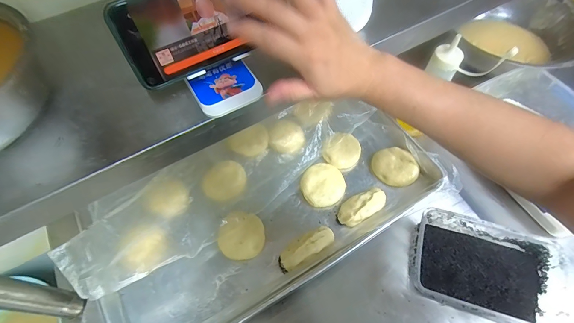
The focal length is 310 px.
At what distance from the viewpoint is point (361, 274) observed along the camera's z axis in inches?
20.84

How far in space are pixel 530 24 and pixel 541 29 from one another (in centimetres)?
3.1

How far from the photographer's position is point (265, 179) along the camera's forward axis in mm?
613

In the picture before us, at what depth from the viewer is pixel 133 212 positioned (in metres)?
0.470

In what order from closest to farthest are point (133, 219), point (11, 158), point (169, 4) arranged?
1. point (169, 4)
2. point (11, 158)
3. point (133, 219)

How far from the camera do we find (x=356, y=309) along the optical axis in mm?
507

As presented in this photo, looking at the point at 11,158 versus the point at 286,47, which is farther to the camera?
the point at 11,158

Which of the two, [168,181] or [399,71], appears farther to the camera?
[168,181]

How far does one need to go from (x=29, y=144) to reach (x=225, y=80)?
0.701ft

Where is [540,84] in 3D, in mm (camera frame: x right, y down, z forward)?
(509, -154, 633)

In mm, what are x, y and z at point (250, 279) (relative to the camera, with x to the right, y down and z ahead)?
(-63, 200, 533)

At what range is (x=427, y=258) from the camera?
526 millimetres

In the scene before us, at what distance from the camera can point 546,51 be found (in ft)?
2.461

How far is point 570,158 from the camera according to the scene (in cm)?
26.8

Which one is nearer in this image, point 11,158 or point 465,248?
point 11,158

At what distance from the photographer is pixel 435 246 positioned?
53.3 cm

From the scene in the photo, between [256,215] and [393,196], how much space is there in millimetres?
266

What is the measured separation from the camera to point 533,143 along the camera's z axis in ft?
0.919

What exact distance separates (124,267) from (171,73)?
0.925ft

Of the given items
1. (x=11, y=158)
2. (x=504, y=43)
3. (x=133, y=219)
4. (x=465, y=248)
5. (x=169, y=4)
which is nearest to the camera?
(x=169, y=4)

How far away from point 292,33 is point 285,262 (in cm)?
36.8

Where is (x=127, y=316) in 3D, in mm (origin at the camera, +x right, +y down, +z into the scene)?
(-255, 249, 504)

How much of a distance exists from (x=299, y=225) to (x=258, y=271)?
0.356 ft
